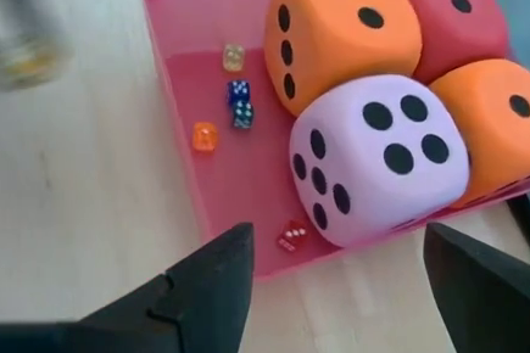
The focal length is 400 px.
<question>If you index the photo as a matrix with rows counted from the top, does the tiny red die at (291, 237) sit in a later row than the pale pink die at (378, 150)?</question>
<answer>yes</answer>
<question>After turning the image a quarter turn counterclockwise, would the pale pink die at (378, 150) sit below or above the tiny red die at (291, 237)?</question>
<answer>above</answer>
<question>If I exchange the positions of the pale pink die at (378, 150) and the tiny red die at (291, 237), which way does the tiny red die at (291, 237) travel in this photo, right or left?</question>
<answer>right</answer>
